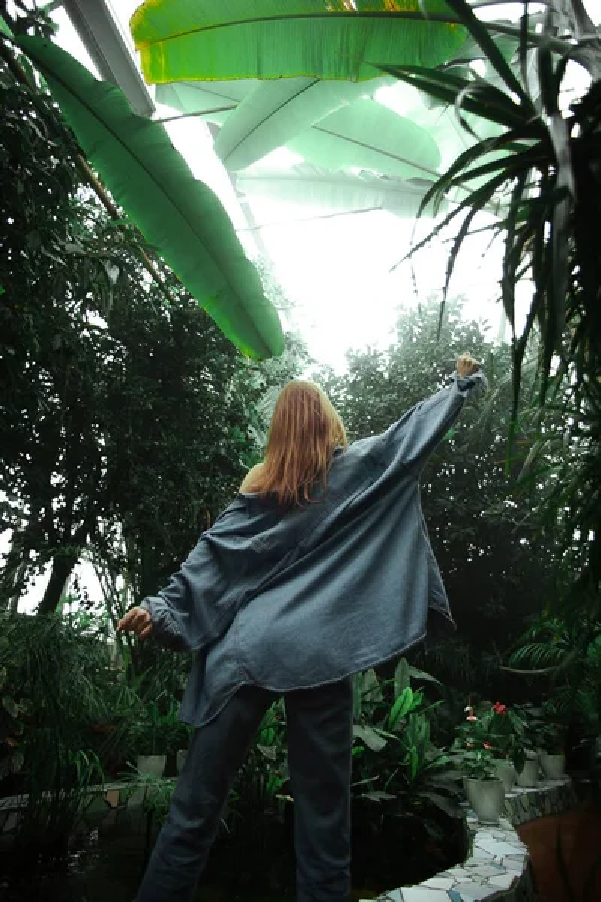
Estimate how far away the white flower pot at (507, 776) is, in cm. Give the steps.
Edge pixels: (498, 759), (511, 790)
Real size ≈ 16.0 cm
Apparent size = √((511 − 498)² + (790 − 759)²) = 34 px
Focal length ≈ 640 px
Depth = focal length × real size / apparent size = 640 × 16.0 / 34 = 301.2 cm
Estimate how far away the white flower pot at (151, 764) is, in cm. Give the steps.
Edge pixels: (136, 766), (166, 766)
Real size ≈ 13.1 cm
Apparent size = 166 − 136 = 30 px
Depth = focal length × real size / apparent size = 640 × 13.1 / 30 = 279.5 cm
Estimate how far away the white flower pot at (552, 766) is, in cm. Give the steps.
Edge pixels: (552, 753), (552, 780)
Real size ≈ 15.3 cm
Apparent size = 780 − 753 = 27 px
Depth = focal length × real size / apparent size = 640 × 15.3 / 27 = 362.7 cm
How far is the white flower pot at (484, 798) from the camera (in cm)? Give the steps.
Edge pixels: (484, 779), (484, 824)
Real size ≈ 17.3 cm
Apparent size = 824 − 779 = 45 px
Depth = focal length × real size / apparent size = 640 × 17.3 / 45 = 246.0 cm
